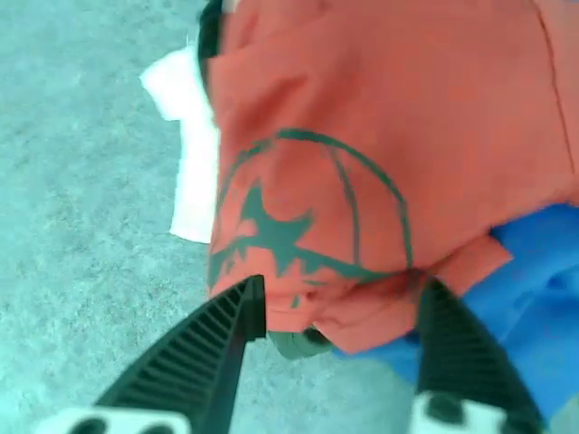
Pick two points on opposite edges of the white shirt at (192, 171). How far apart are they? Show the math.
Physical size ≈ 13.0 cm
Edge pixels: (168, 53), (207, 244)
Size in pixels = √((207 − 168)² + (244 − 53)²) = 195 px
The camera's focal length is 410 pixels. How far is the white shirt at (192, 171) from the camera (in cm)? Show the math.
Depth = focal length × physical size ÷ size in pixels = 410 × 13.0 ÷ 195 = 27.3 cm
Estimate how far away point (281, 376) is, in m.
0.272
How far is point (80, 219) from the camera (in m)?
0.285
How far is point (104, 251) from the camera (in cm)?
28.4
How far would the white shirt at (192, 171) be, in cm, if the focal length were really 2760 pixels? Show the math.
Depth = focal length × physical size ÷ size in pixels = 2760 × 13.0 ÷ 195 = 184.0 cm
